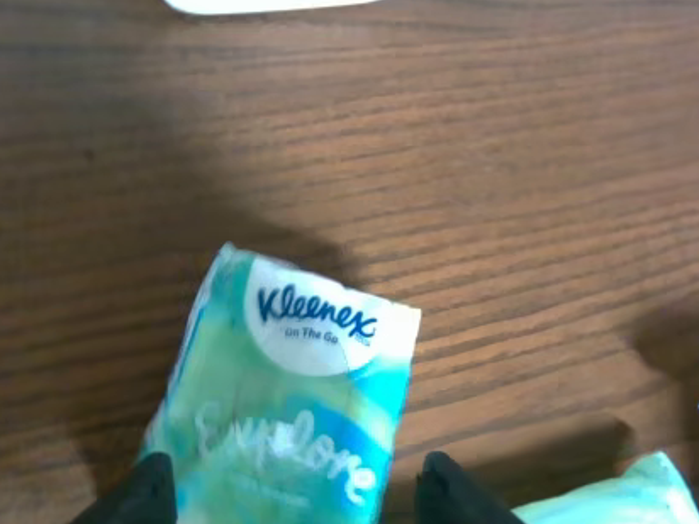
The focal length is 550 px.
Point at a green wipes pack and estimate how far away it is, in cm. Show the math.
Pixel: (274, 426)
Edges: (162, 407), (387, 466)
Size in the image = sqrt((387 - 162)**2 + (466 - 407)**2) = 233 px
Physical size ~ 5.0 cm
Distance from the camera = focal length * physical size / size in the image = 550 * 5.0 / 233 = 11.8 cm
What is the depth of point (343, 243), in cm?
16.7
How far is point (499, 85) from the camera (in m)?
0.196
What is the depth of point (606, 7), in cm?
21.9
